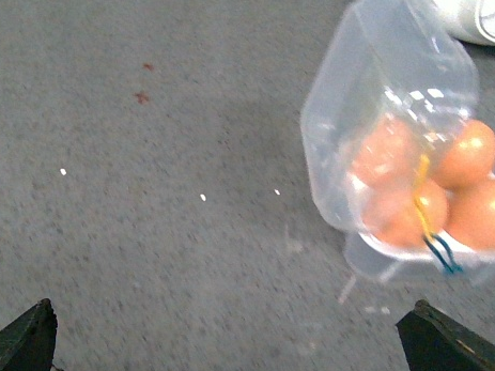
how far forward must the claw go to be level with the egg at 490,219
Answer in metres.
0.117

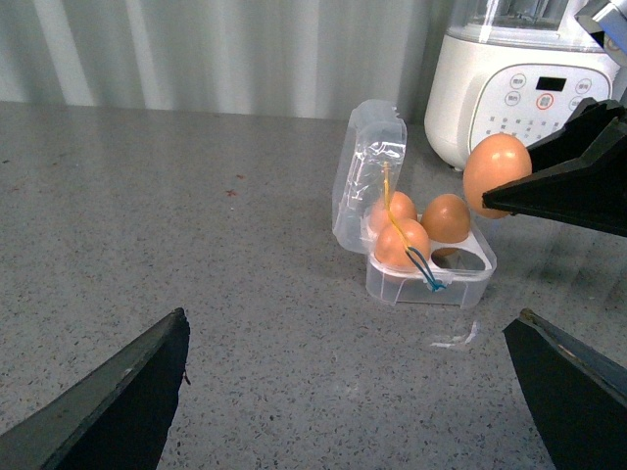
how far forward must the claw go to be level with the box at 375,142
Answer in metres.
0.167

